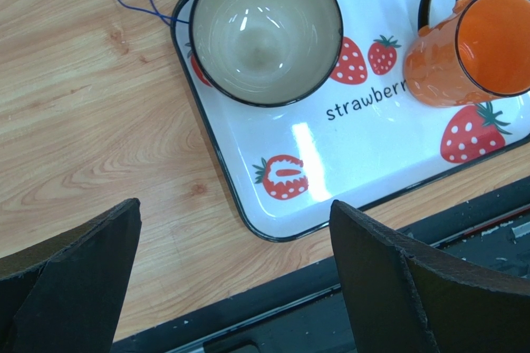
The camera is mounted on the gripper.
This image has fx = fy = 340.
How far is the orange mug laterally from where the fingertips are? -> My estimate is 24.6 centimetres right.
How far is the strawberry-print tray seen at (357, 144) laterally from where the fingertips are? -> My estimate is 12.6 centimetres right.
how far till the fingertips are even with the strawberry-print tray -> Around 16.9 centimetres to go.
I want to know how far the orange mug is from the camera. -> It's 34.6 centimetres away.
